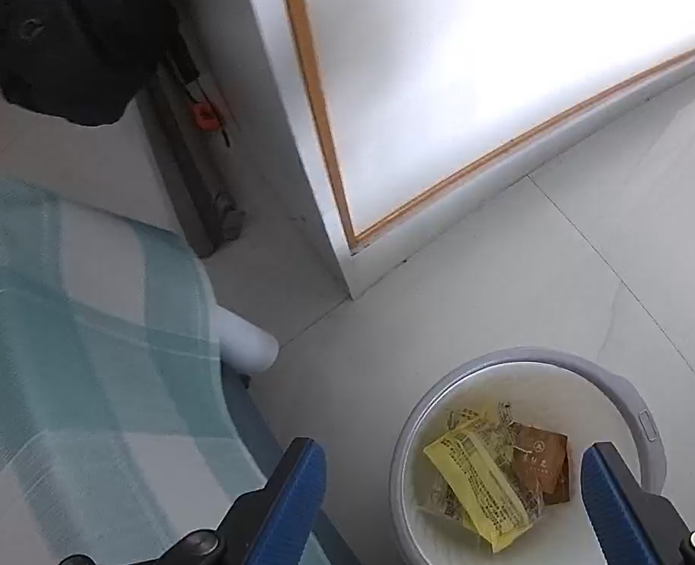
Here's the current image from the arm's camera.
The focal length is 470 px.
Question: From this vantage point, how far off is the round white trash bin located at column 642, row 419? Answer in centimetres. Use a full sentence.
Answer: The z-distance from the camera to the round white trash bin located at column 642, row 419 is 27.9 cm.

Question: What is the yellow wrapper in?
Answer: a round white bin

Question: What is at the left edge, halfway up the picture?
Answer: a teal and white checked cloth

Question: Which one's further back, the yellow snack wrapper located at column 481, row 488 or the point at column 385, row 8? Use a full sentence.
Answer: For the yellow snack wrapper located at column 481, row 488 versus the point at column 385, row 8, the deeper object is the yellow snack wrapper located at column 481, row 488.

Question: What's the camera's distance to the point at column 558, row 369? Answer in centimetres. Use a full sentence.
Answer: Looking through the camera, the point at column 558, row 369 is about 33.5 cm away.

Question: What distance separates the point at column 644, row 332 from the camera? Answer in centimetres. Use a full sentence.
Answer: In this image, the depth of the point at column 644, row 332 is roughly 51.2 cm.

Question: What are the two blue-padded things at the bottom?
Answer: gripper fingers

